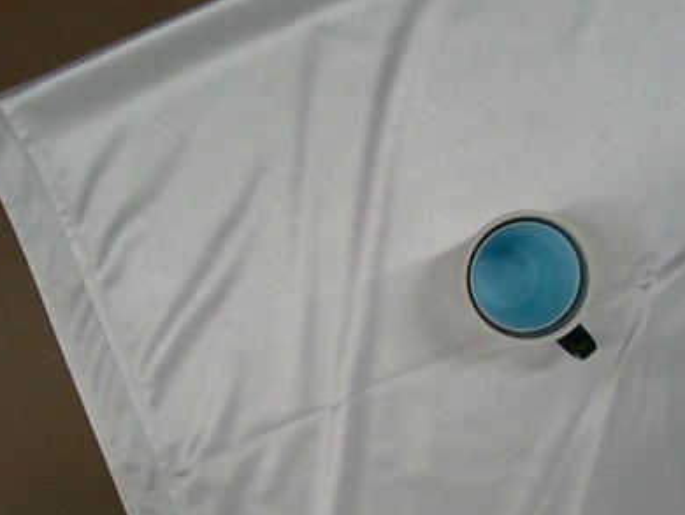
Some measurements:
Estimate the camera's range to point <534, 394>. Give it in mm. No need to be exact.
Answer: Relative to the camera, point <534, 394> sits at a depth of 553 mm.
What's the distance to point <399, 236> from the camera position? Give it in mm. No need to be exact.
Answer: Measured from the camera, point <399, 236> is 565 mm away.
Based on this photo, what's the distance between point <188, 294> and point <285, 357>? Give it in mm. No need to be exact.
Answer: The real-world distance between point <188, 294> and point <285, 357> is approximately 97 mm.
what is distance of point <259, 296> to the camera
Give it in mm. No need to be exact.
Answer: The range from the camera to point <259, 296> is 574 mm.
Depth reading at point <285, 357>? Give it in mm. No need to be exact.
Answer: Point <285, 357> lies at roughly 571 mm from the camera.
